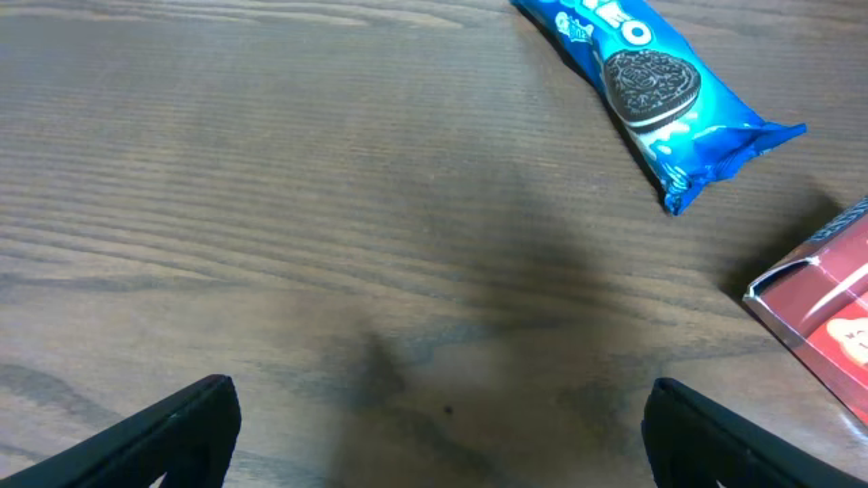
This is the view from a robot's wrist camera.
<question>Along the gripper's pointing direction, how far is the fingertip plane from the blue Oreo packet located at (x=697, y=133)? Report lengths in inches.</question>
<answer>4.4 inches</answer>
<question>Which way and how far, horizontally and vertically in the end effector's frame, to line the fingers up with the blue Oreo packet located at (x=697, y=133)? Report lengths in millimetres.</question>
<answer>109 millimetres right, 34 millimetres up</answer>
